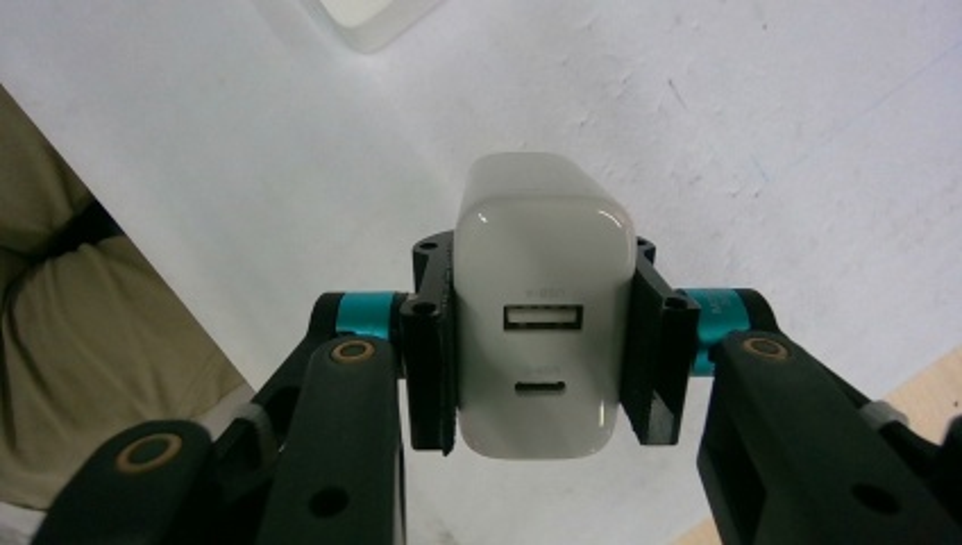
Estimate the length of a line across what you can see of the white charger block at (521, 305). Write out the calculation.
Real span: about 3.2 cm
Edge pixels: (457, 305), (627, 305)
Apparent span = 627 - 457 = 170 px
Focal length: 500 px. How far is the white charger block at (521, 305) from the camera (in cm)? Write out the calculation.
Depth = focal length * real span / apparent span = 500 * 3.2 / 170 = 9.4 cm
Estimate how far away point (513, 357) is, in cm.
9.4
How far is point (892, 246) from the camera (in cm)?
23.1
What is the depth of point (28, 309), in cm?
34.2
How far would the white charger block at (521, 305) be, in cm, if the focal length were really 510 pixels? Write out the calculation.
Depth = focal length * real span / apparent span = 510 * 3.2 / 170 = 9.6 cm
